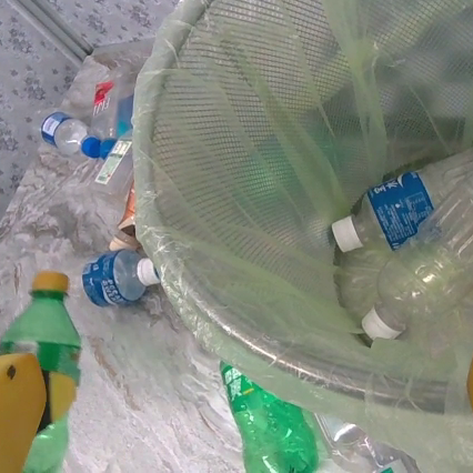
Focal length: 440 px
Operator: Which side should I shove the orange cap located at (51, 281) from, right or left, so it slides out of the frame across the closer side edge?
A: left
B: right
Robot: B
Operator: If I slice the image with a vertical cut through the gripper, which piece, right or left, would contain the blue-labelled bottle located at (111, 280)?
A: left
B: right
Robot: A
